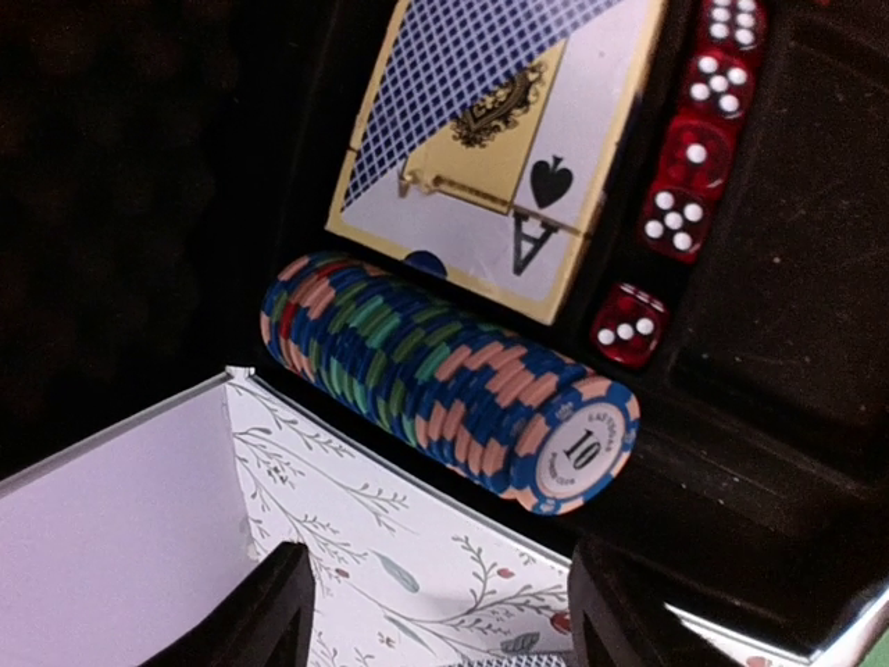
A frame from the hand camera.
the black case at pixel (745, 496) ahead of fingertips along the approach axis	1.8 cm.
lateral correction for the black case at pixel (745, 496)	Right.
